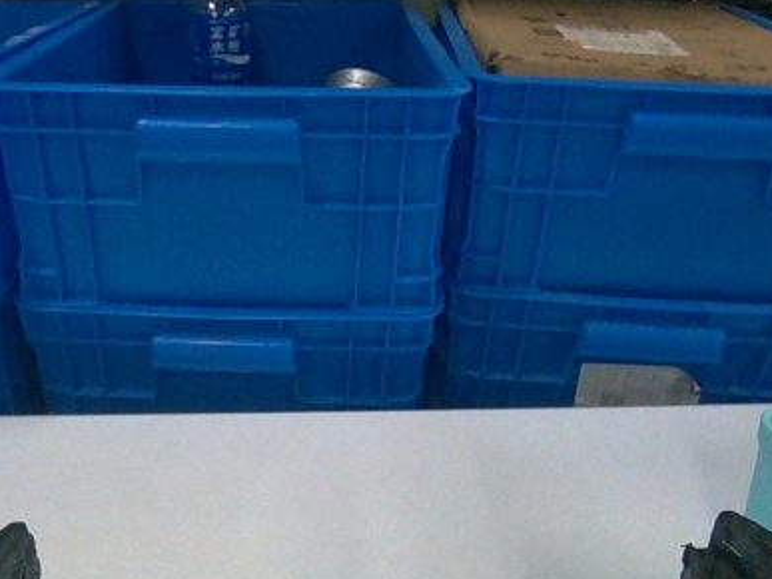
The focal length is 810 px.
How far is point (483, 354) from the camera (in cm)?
64.0
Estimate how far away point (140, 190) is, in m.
0.532
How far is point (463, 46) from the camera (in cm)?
62.2
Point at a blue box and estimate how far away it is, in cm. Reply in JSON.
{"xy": [282, 190], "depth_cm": 53.2}
